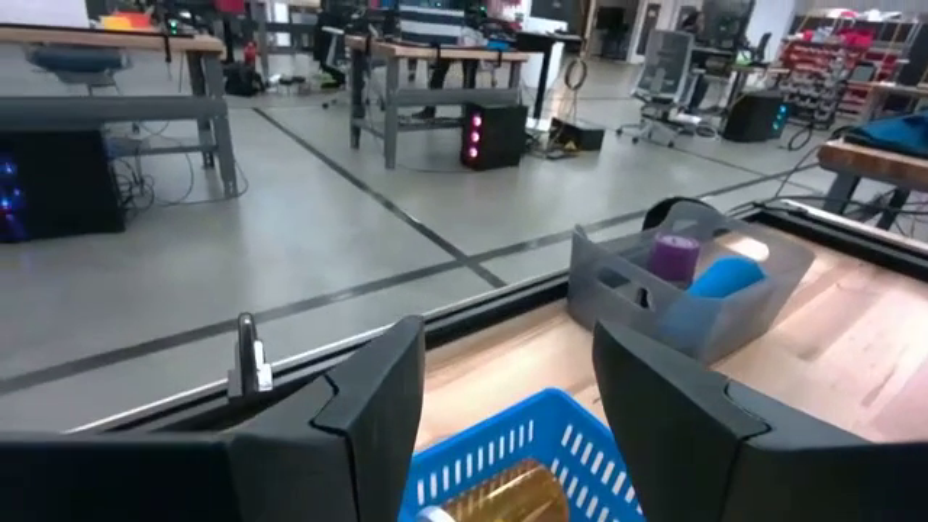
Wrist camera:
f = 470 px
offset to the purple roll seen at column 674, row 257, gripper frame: Right by 19.2 cm, down by 9.3 cm and forward by 33.8 cm.
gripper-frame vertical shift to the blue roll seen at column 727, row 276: Down by 8.2 cm.
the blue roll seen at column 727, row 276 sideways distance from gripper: Right by 19.9 cm.
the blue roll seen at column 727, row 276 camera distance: 37.9 cm.
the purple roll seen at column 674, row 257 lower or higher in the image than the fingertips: Higher.
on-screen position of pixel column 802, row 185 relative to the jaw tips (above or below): Above.
